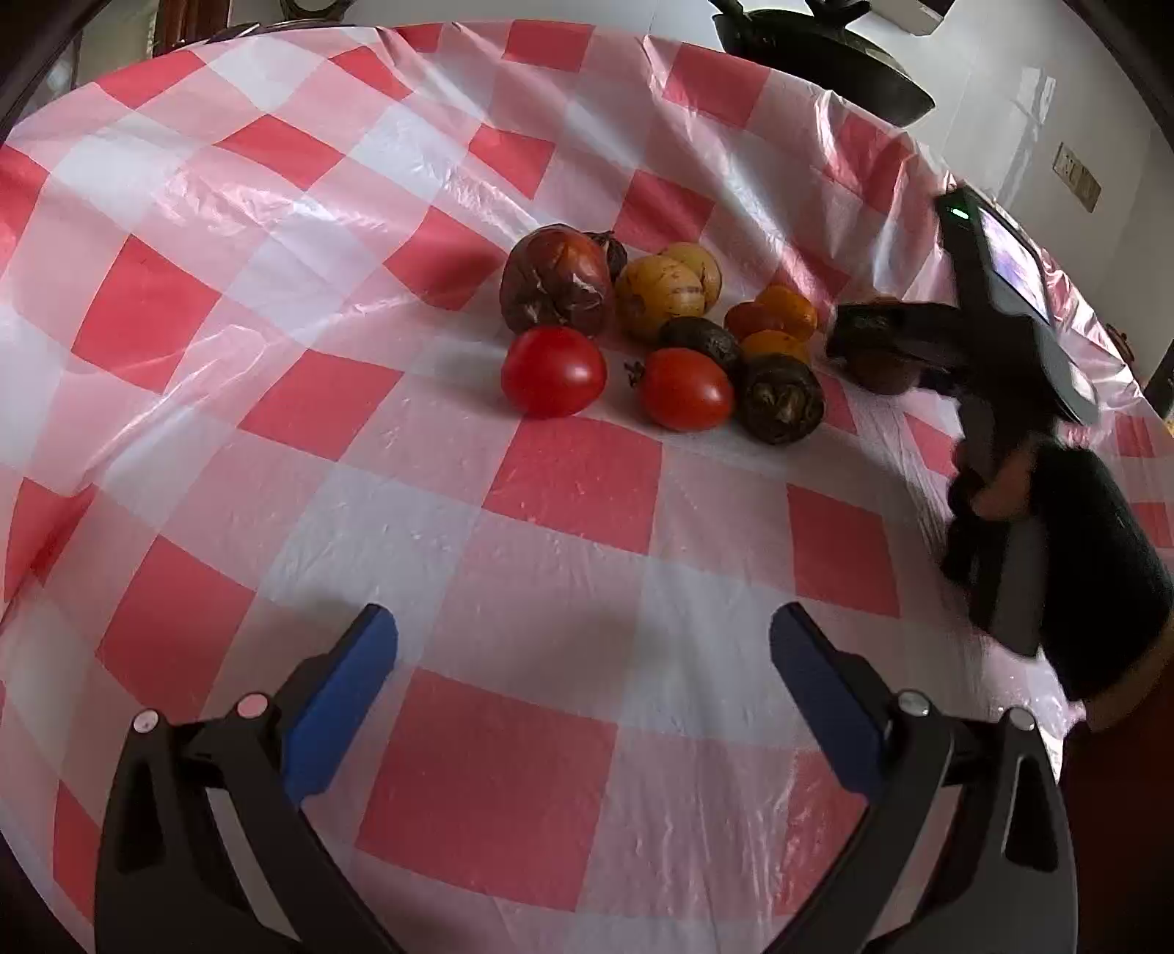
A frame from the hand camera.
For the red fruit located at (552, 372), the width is 3.9 centimeters.
